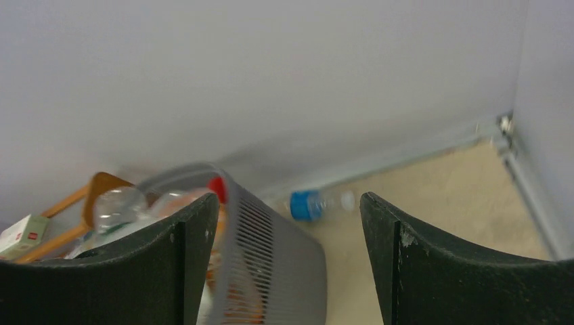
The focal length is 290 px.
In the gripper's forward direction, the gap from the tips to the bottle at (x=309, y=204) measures 21.0 centimeters.
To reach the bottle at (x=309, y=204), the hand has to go right.
